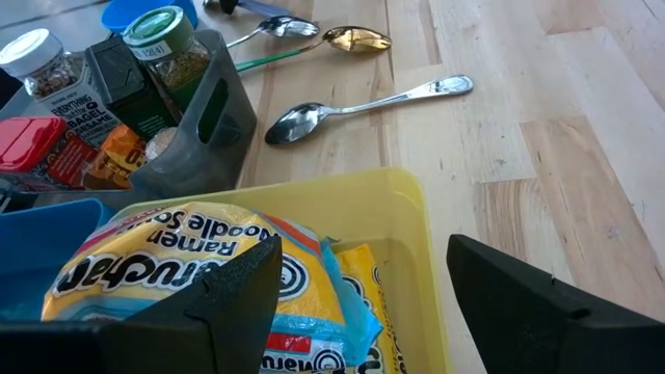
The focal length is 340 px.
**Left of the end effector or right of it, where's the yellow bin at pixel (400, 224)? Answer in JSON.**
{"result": "right"}

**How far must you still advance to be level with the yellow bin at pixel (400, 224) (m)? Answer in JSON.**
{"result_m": 0.090}

